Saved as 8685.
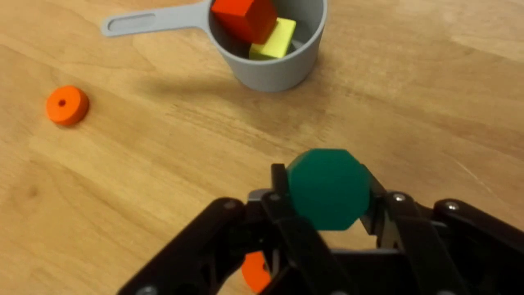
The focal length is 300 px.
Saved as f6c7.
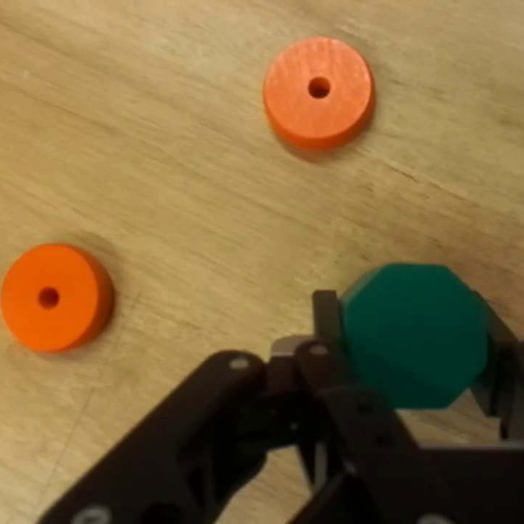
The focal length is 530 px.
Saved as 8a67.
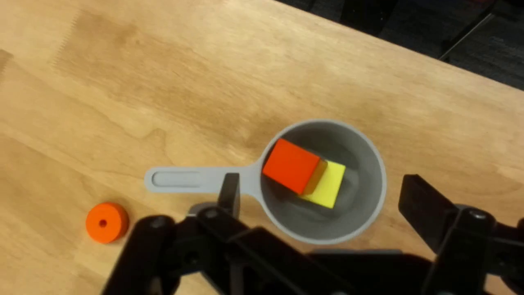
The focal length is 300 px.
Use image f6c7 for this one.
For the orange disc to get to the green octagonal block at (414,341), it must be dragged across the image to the right.
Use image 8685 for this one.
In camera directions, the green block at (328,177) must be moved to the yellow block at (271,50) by 2.4 cm left, 8.9 cm up and 9.0 cm forward.
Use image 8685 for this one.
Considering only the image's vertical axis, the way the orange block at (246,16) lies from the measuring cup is up.
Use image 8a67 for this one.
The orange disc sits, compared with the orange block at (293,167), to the left in the photo.
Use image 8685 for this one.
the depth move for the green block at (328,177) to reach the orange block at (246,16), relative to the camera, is farther
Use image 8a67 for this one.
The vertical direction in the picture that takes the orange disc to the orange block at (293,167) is up.
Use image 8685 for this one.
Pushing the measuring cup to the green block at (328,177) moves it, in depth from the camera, closer
